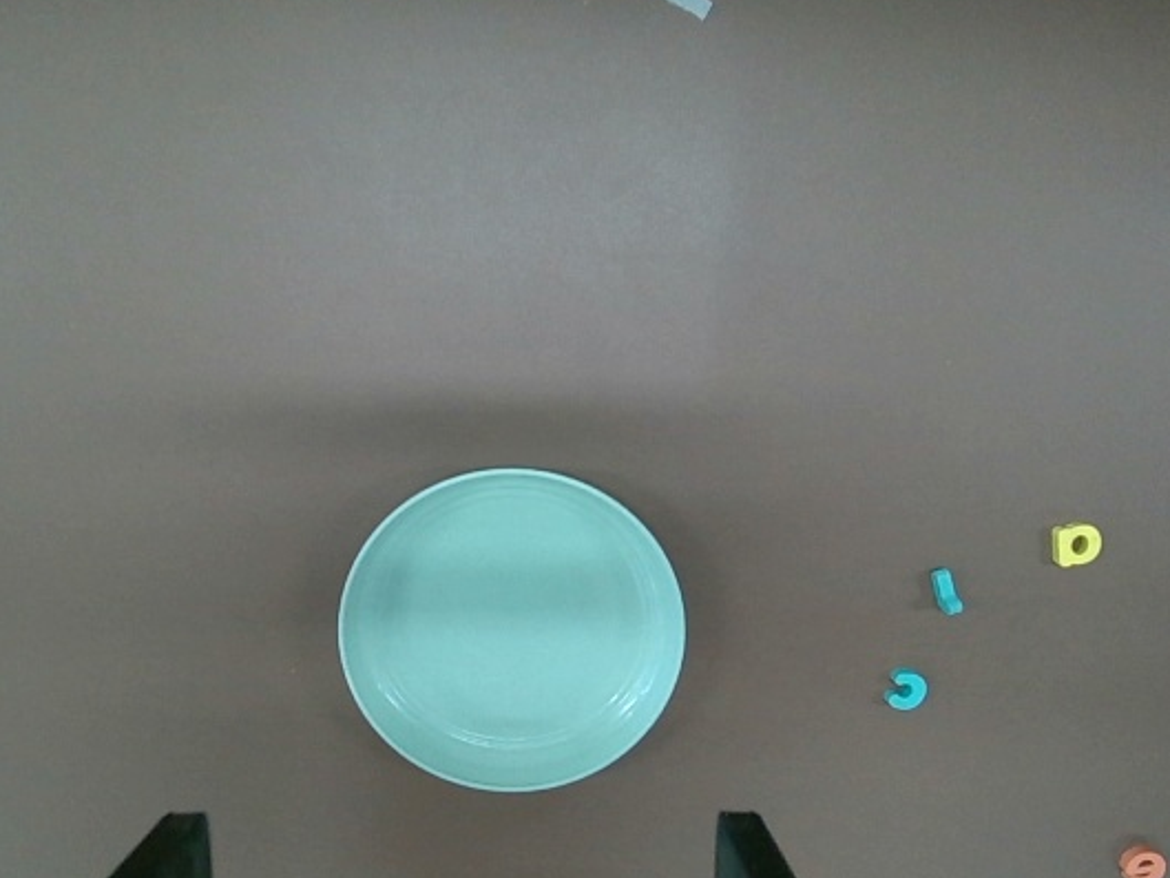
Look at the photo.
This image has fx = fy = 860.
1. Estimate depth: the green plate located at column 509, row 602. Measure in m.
0.50
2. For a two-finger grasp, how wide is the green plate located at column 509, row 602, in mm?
196
